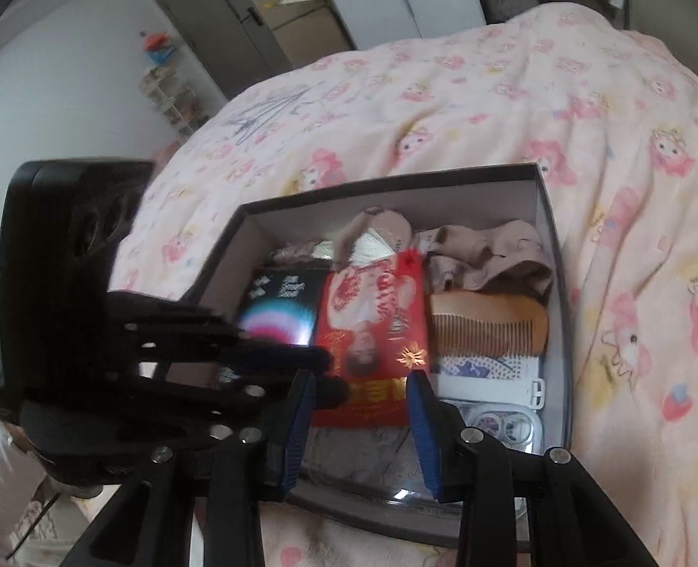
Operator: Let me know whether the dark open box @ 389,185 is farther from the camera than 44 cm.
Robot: No
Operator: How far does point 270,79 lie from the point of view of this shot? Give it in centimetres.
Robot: 105.6 cm
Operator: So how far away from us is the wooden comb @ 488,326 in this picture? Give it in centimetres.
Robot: 19.1 cm
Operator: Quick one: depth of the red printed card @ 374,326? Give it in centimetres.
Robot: 21.9 cm
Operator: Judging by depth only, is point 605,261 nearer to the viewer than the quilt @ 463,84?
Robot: Yes
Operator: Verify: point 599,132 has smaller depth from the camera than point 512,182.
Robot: No
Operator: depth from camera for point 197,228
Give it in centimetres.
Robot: 56.8 cm
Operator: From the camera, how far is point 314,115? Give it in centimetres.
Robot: 66.1 cm
